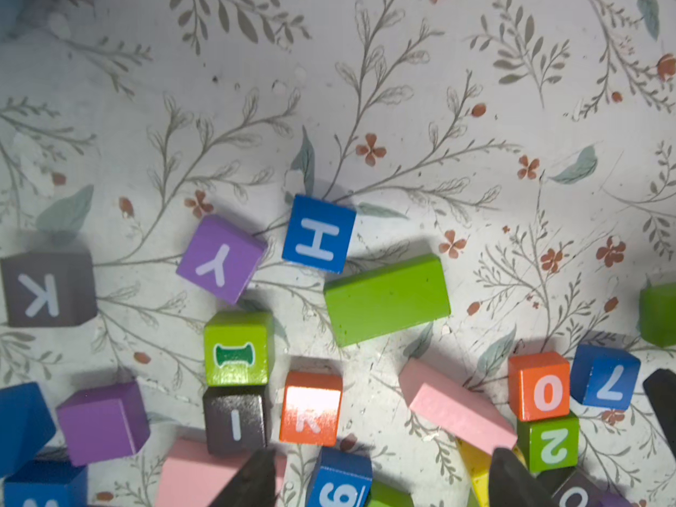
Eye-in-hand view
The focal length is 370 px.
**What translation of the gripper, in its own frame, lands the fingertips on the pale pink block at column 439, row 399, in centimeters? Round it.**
2 centimeters right / 5 centimeters down / 7 centimeters forward

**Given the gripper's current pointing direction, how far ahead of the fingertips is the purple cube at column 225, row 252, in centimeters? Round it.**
About 9 centimeters

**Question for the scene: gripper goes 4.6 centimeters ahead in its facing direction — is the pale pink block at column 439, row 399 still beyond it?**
Yes

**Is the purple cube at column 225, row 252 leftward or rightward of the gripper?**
Left

